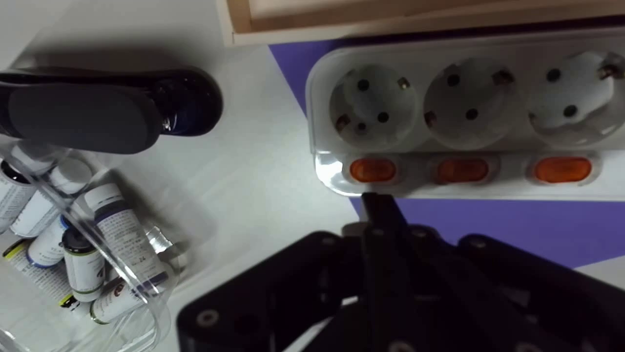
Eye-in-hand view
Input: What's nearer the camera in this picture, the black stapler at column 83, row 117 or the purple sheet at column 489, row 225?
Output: The black stapler.
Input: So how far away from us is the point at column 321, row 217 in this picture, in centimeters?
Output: Approx. 23.8 cm.
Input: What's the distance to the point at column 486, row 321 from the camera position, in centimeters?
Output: Approx. 7.7 cm.
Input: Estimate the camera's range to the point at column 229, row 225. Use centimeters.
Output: Approx. 25.5 cm.
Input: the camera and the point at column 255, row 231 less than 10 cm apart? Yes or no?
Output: No.
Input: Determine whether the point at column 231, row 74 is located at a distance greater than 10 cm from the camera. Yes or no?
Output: Yes.
